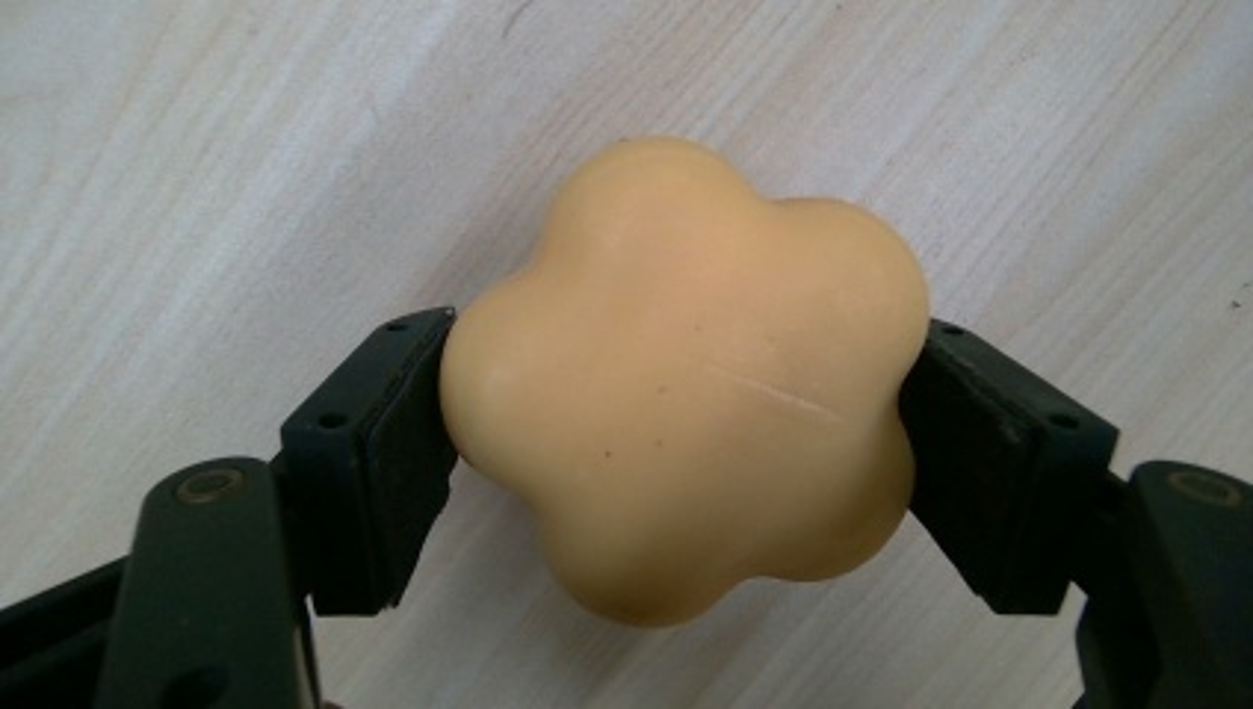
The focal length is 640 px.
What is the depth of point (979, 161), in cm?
12.8
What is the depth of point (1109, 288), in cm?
13.2
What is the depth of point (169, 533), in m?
0.061
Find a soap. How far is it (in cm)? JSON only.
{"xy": [675, 364], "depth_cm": 7.7}
